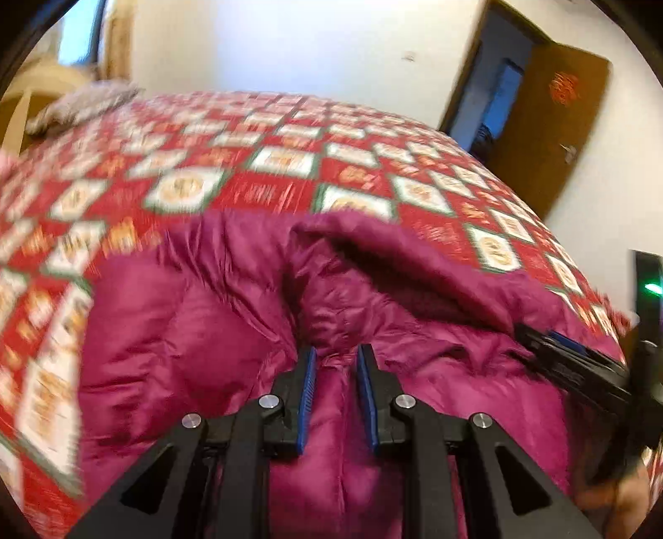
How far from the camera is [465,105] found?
2.72 metres

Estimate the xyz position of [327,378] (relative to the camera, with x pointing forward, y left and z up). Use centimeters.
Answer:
(10.4, 0.2, -4.7)

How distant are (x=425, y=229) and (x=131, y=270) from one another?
0.26 m

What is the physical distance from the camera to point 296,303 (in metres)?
0.13

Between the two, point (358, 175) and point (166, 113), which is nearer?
point (358, 175)

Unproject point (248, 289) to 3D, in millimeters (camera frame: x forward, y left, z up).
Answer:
(122, 41, -9)

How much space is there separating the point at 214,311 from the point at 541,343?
0.657 feet

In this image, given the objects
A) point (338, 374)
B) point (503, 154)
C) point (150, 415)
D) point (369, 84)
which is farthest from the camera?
point (503, 154)

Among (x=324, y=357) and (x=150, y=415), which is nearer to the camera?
(x=150, y=415)

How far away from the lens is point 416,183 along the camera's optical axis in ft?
1.15

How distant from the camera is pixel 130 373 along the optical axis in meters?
0.07

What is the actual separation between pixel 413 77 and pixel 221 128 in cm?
176.4

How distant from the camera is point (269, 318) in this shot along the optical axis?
0.12m

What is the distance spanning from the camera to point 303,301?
128 millimetres

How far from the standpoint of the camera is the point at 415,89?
1509 millimetres

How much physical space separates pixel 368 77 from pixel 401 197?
1734 millimetres

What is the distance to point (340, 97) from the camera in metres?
1.55

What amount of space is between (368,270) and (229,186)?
17.7 cm

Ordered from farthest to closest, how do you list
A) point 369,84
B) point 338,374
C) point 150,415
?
1. point 369,84
2. point 338,374
3. point 150,415

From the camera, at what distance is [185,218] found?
19.2cm

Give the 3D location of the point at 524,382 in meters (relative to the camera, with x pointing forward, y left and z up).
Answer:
(0.125, -0.131, -0.074)

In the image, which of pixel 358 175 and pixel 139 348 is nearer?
pixel 139 348

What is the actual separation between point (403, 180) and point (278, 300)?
292 mm
